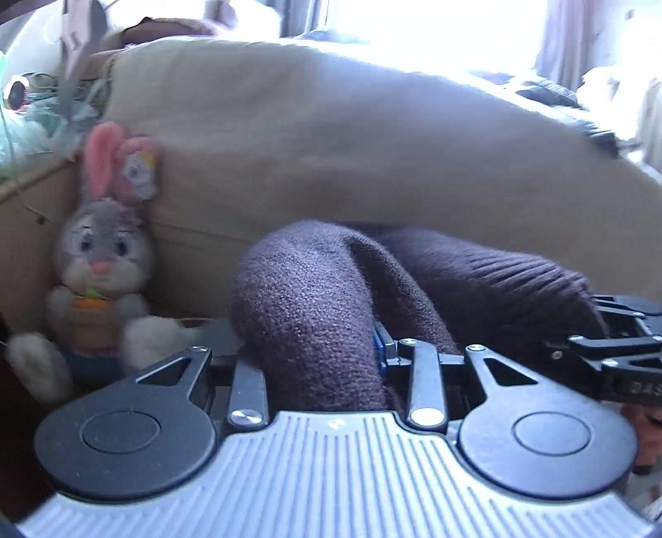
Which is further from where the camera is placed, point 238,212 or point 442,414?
point 238,212

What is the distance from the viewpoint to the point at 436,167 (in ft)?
1.451

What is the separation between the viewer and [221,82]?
429mm

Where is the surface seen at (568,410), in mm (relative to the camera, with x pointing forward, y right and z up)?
(56, 59, -36)

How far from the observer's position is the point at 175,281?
594mm

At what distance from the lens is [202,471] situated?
46 millimetres

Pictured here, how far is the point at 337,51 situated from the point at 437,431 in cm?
51.7

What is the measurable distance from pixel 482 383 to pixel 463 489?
39 mm

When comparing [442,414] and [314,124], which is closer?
[442,414]

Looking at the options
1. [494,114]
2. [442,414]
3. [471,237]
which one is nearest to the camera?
[442,414]

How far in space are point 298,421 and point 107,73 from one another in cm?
76.9

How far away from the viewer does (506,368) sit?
8.4 cm

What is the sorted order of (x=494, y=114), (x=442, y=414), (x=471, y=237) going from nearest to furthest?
(x=442, y=414)
(x=494, y=114)
(x=471, y=237)

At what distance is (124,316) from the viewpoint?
39.6 cm

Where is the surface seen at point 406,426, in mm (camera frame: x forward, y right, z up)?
(64, 16, -37)

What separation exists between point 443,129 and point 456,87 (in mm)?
76

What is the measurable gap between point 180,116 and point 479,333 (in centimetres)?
55.5

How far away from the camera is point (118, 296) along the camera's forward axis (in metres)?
0.420

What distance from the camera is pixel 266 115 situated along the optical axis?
0.440m

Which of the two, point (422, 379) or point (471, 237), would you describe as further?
point (471, 237)

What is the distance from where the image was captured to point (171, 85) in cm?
43.3

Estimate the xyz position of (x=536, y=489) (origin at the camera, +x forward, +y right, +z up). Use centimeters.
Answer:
(3.7, 3.7, -4.1)

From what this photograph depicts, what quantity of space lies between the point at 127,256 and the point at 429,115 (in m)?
0.559
